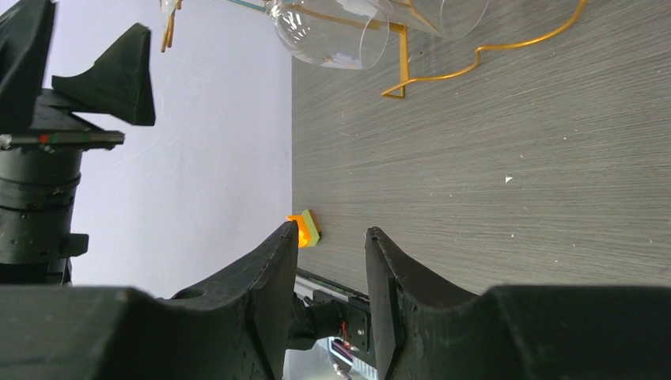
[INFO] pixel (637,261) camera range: 281 millimeters
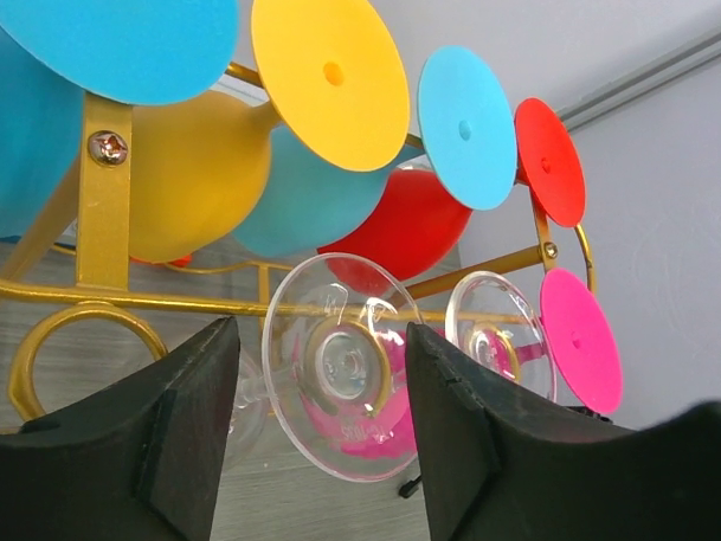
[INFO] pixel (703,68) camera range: 657 millimeters
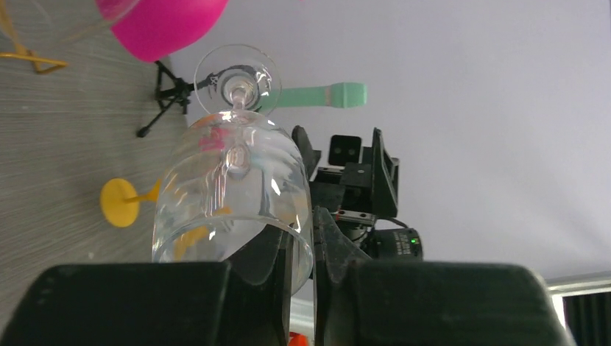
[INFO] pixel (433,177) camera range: 736 millimeters
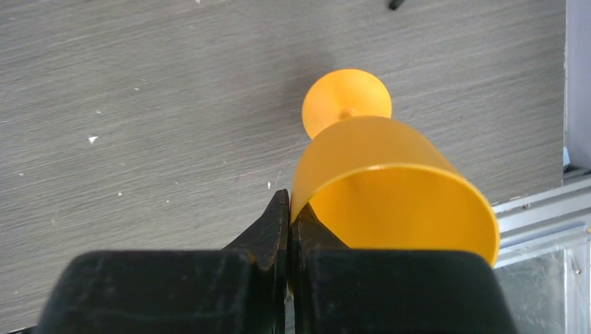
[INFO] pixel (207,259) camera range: 34 millimeters
